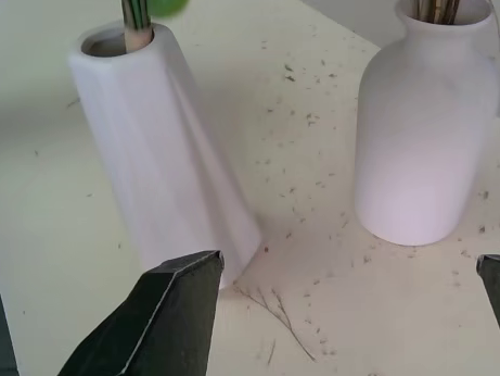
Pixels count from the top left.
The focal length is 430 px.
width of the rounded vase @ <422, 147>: 7.5 cm
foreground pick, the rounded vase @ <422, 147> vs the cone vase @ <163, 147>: the cone vase
